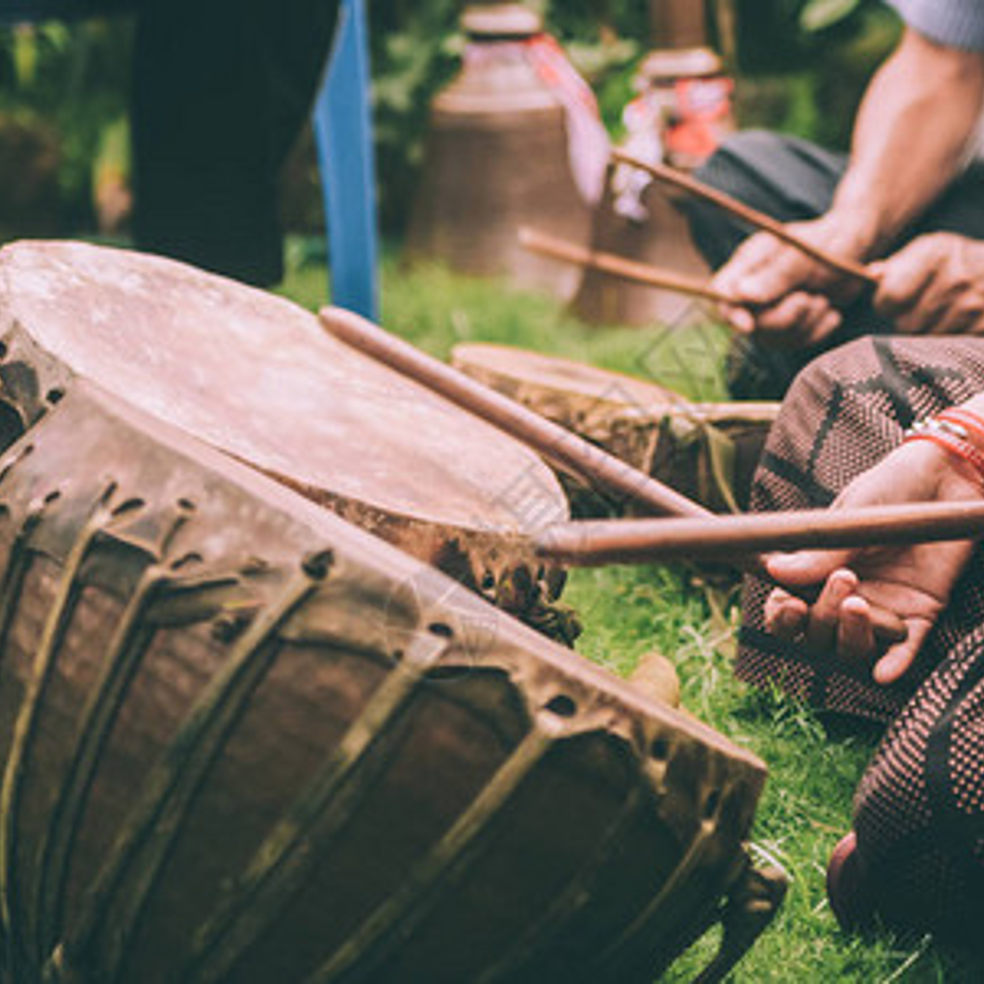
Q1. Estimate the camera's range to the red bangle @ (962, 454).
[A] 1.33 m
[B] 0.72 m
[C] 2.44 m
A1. A

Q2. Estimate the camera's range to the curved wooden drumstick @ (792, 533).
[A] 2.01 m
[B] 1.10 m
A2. B

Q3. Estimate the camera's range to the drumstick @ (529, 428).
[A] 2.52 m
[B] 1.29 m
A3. B

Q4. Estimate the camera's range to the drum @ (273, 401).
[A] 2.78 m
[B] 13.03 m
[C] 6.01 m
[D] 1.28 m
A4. D

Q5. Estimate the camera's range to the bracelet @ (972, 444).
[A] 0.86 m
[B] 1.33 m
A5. B

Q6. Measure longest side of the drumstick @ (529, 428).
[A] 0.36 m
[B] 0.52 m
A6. A

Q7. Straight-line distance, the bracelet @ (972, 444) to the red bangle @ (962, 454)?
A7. 0.01 m

